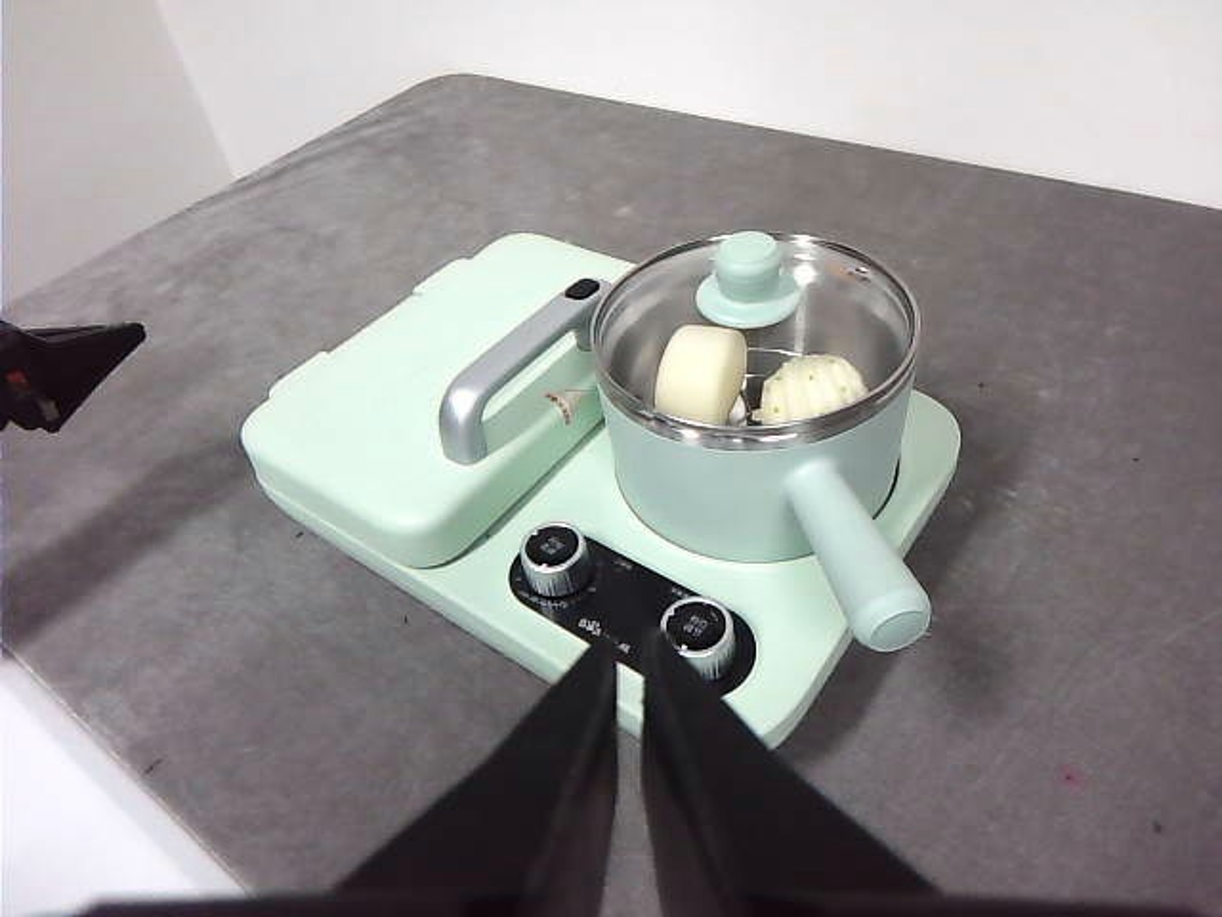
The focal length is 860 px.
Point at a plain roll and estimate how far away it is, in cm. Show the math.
Position in the image: (701, 373)
Edges: (657, 366), (744, 381)
Size in the image = √((744 - 657)² + (381 - 366)²) = 88 px
True size ≈ 4.5 cm
Depth = focal length × true size / size in the image = 860 × 4.5 / 88 = 44.0 cm
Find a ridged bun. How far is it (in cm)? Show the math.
Position in the image: (820, 392)
Edges: (763, 397), (860, 375)
Size in the image = √((860 - 763)² + (397 - 375)²) = 99 px
True size ≈ 4.8 cm
Depth = focal length × true size / size in the image = 860 × 4.8 / 99 = 41.7 cm
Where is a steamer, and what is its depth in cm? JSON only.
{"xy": [755, 409], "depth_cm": 45.2}
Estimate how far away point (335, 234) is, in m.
0.838
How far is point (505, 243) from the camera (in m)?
0.603
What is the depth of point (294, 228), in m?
0.854
